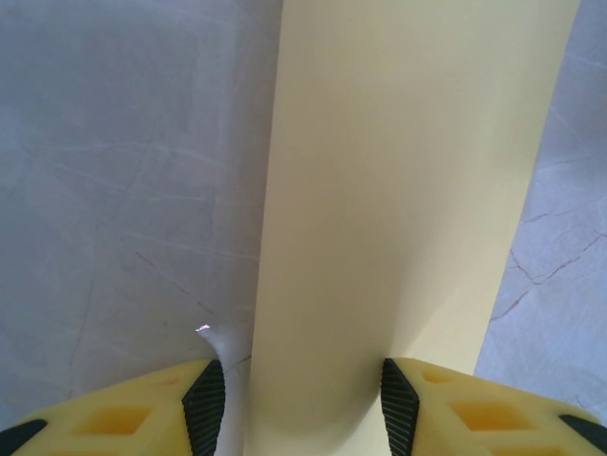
How much distance separates the camera from the point at (x=444, y=315)?

117 mm.

Estimate the camera's range to the paper at (x=411, y=190).

96 mm.

Depth reading at the point at (x=68, y=396)?

77 mm.

Depth reading at the point at (x=216, y=79)?

71 mm.

the point at (x=292, y=265) vs the point at (x=448, y=410), which is further away

The point at (x=292, y=265).

Can you measure the point at (x=357, y=9) to the paper at (x=411, y=190)?

42 mm.

For the log: distance between the point at (x=216, y=79) and the point at (x=292, y=265)?

42 mm.

